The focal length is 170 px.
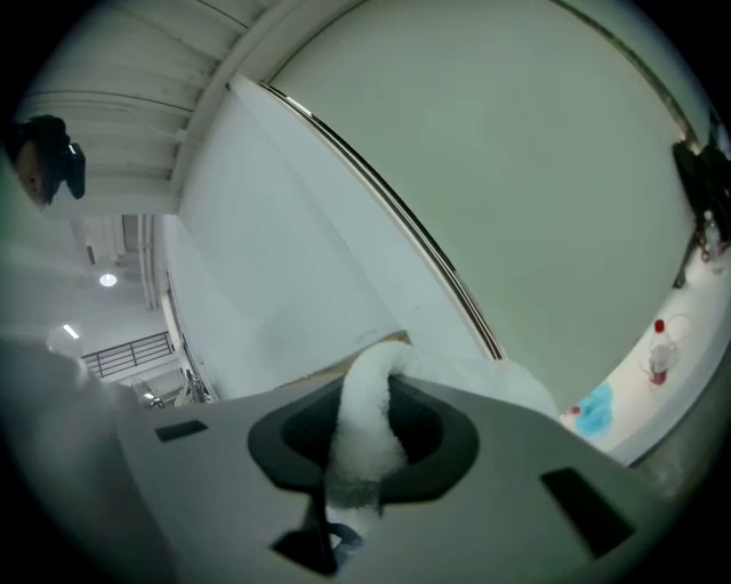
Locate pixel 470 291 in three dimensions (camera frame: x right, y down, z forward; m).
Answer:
(0.244, 0.009, 0.365)

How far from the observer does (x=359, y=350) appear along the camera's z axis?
0.350 m

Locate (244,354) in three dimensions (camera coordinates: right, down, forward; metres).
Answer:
(-0.508, 0.281, 0.610)

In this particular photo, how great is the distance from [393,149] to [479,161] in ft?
0.752

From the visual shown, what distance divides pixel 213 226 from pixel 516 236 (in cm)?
110.3

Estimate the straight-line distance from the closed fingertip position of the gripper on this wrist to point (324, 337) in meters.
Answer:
0.301

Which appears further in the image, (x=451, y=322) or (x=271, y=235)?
(x=271, y=235)

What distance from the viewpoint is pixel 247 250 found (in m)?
0.489

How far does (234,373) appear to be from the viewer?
28.94 inches

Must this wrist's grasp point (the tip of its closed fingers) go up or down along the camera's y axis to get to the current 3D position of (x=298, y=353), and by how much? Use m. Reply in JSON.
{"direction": "down", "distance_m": 0.128}

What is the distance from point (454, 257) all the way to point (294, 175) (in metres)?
0.434

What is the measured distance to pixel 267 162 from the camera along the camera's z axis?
0.402m

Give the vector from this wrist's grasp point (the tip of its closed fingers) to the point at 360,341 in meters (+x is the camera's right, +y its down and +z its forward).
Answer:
(-0.004, 0.059, 0.239)

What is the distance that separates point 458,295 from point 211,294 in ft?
3.440

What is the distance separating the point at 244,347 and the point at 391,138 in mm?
902

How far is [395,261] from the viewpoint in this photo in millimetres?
264

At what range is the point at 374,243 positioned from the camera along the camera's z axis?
27.5 centimetres

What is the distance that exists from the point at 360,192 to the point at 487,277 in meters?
0.331

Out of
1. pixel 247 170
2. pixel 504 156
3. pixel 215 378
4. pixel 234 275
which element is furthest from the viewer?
pixel 215 378

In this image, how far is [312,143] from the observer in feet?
0.963

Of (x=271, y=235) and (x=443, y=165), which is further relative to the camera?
(x=271, y=235)

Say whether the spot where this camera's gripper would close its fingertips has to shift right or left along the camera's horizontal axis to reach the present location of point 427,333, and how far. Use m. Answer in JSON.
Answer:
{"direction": "right", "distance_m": 0.106}

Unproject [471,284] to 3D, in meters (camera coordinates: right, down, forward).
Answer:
(0.246, -0.007, 0.363)

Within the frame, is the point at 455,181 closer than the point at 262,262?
Yes

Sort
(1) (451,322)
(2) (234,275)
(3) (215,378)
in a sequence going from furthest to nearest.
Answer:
1. (3) (215,378)
2. (2) (234,275)
3. (1) (451,322)

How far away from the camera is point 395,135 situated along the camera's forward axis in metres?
0.392

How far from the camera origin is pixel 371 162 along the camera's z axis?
0.421m
